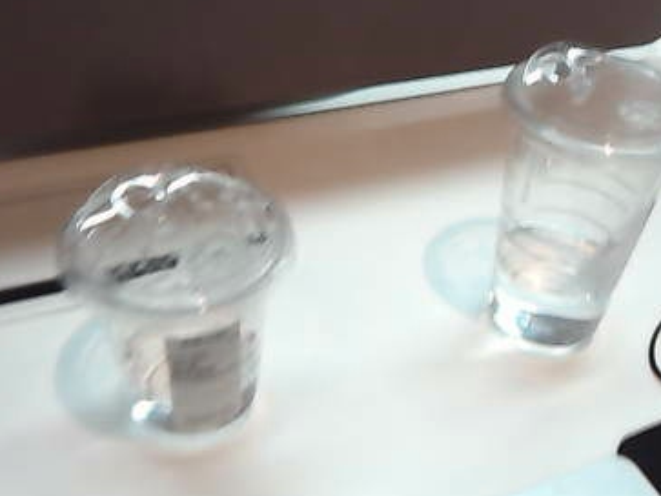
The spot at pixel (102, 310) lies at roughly 13 inches from the camera.
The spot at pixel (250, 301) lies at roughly 14 inches from the camera.
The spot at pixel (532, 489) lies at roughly 14 inches from the camera.
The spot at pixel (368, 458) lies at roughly 16 inches from the camera.
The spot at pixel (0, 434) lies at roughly 16 inches from the camera.
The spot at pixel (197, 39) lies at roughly 22 inches from the camera.
